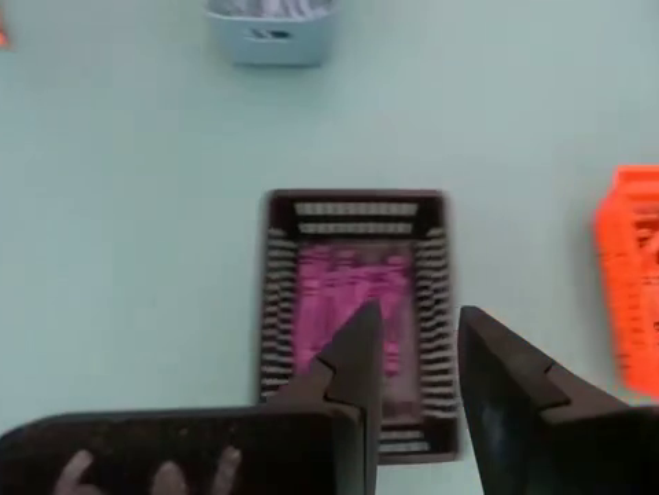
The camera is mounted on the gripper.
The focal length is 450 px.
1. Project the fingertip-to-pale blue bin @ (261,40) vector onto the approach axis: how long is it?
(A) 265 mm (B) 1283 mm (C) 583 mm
(A)
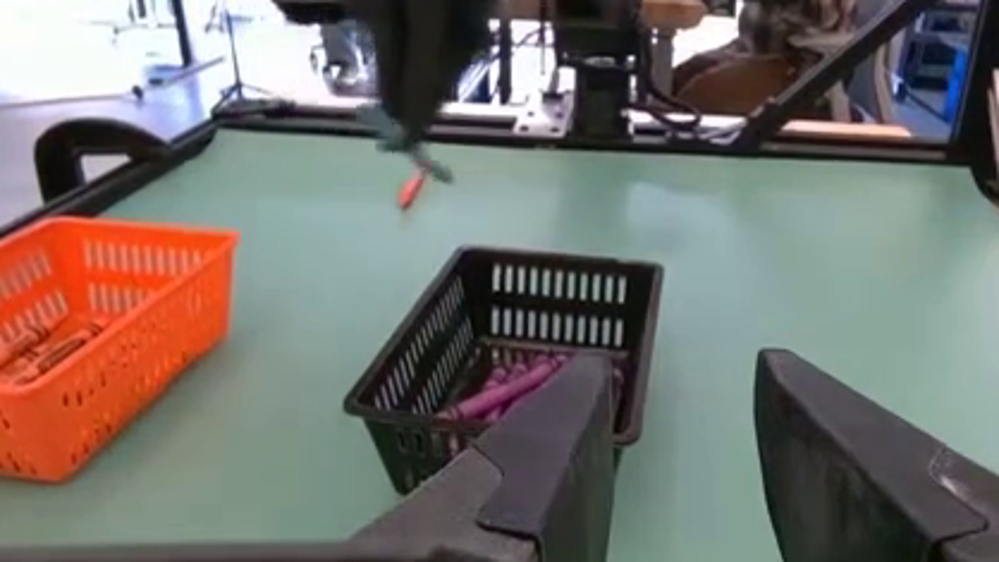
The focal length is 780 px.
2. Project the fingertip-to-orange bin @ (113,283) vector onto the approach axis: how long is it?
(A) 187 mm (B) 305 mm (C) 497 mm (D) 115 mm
(B)
